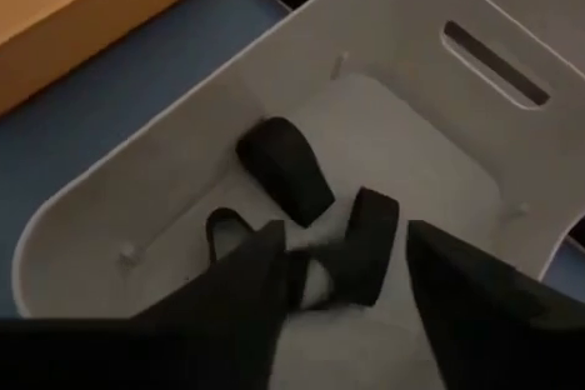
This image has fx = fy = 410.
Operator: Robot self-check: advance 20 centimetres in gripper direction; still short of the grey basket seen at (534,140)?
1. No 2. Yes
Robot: 1.
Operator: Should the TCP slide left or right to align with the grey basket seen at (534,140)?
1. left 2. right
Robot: 2.
